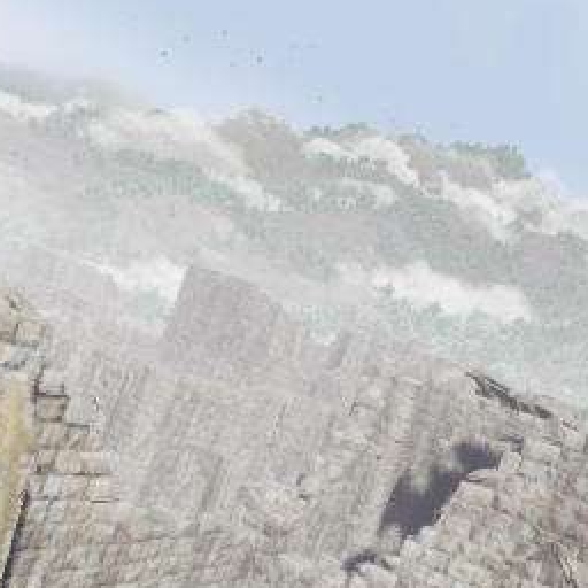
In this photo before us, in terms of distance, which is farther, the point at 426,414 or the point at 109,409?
the point at 109,409

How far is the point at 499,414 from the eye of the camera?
2567 cm

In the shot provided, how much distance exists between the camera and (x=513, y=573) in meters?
15.1

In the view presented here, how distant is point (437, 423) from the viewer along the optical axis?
25.6 meters

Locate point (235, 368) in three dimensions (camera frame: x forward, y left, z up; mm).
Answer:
(50525, 3975, -5368)

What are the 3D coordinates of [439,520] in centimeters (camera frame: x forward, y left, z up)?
(1589, -322, -503)

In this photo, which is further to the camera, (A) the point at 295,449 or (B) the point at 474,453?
(A) the point at 295,449

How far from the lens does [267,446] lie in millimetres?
33078

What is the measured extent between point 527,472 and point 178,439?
1620cm

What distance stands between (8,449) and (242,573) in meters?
9.57

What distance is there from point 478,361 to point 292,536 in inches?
1374

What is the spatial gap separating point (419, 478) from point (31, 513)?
54.7ft

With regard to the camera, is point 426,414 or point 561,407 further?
point 561,407

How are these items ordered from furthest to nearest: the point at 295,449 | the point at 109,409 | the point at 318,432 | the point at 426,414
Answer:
the point at 318,432, the point at 295,449, the point at 109,409, the point at 426,414

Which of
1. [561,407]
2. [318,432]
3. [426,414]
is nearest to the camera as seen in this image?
[426,414]

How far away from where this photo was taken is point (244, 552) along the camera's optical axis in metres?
17.1

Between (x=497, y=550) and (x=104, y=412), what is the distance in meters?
17.1

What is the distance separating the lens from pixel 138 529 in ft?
44.7

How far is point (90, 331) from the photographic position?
45545 millimetres

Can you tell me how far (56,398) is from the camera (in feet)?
36.8

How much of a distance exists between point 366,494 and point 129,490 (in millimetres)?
9815

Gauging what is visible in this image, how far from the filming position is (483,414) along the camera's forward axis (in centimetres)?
2594

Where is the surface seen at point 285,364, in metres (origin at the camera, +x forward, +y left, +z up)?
(48.34, 0.47, -4.84)
